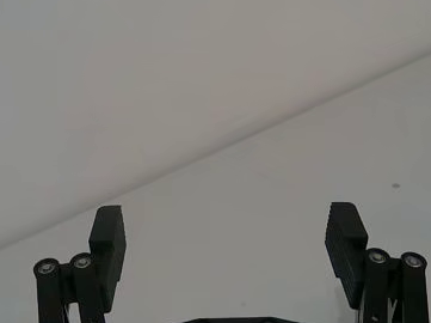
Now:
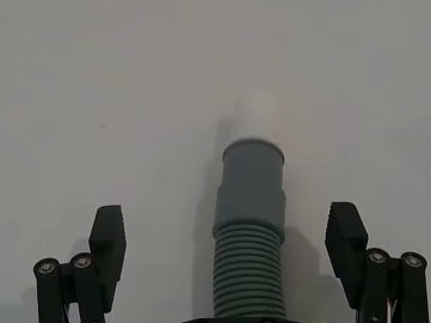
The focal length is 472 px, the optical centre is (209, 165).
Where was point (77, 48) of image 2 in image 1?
[199, 248]
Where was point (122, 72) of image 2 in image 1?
[242, 261]
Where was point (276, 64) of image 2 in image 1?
hidden
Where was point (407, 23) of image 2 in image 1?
out of view
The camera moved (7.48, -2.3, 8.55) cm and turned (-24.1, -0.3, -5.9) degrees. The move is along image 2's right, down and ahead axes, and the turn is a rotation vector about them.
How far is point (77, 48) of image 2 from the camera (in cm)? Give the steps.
Match in image 1: (199, 248)
Lens distortion: small
Corrected for the turn = (199, 248) rotated by (24.1, 0.3, 5.9) degrees = (203, 45)
Disparity in x = 203 - 77 = 126 px
Pixels from centre = 203 - 209 = -6 px
Depth = (focal length * move right - pixels from centre * move ahead) / disparity = (472 * 7.48 - (-6) * 8.55) / 126 = (3530.56 - (-51.3)) / 126 = 3581.86 / 126 = 28.4 cm
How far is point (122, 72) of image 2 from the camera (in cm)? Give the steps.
Match in image 1: (242, 261)
Lens distortion: small
Corrected for the turn = (242, 261) rotated by (24.1, 0.3, 5.9) degrees = (245, 63)
Disparity in x = 245 - 122 = 123 px
Pixels from centre = 245 - 209 = 36 px
Depth = (focal length * move right - pixels from centre * move ahead) / disparity = (472 * 7.48 - 36 * 8.55) / 123 = (3530.56 - 307.8) / 123 = 3222.76 / 123 = 26.2 cm
